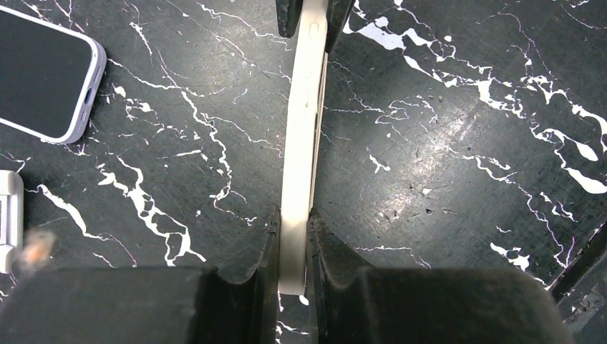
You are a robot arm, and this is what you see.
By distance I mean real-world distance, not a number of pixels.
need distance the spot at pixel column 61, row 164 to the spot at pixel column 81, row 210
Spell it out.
four centimetres
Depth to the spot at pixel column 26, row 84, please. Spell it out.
twenty-one centimetres
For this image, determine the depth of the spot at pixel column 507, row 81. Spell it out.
nineteen centimetres
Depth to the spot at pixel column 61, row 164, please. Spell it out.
twenty-two centimetres
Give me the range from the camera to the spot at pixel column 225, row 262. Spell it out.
eight centimetres
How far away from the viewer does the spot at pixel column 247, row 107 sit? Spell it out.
twenty-one centimetres
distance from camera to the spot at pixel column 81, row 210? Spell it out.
twenty-two centimetres
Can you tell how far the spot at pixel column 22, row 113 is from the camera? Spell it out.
twenty-one centimetres
